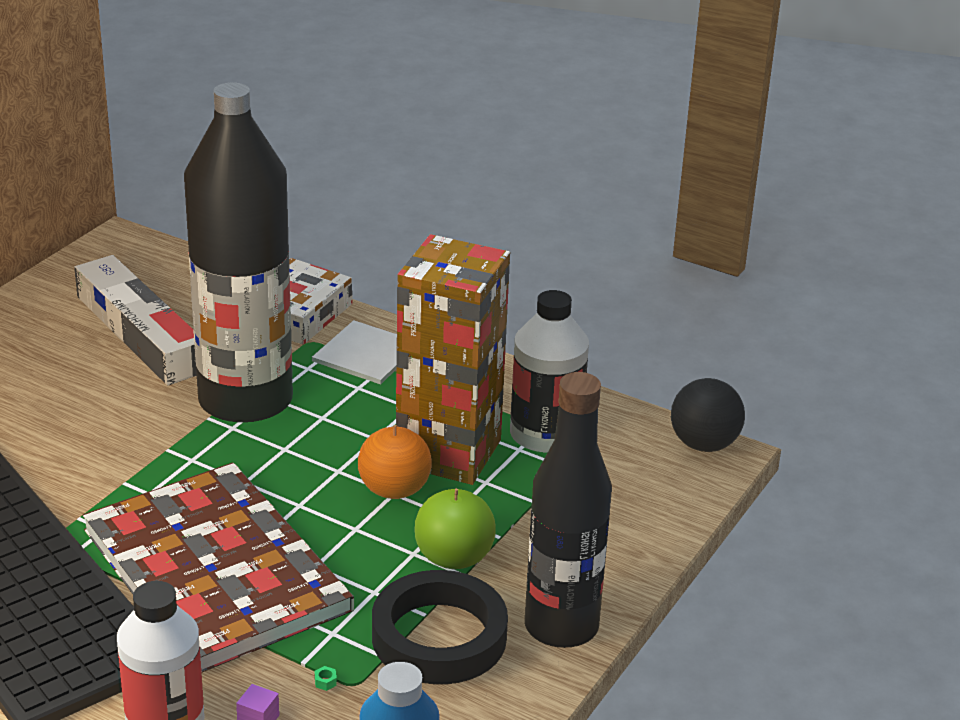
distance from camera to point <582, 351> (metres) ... 1.60
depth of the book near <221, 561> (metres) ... 1.47
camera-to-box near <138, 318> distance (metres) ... 1.74
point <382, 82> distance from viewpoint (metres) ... 4.29
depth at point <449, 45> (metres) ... 4.48
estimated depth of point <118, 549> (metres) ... 1.48
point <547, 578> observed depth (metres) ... 1.40
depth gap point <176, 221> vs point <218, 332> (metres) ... 2.09
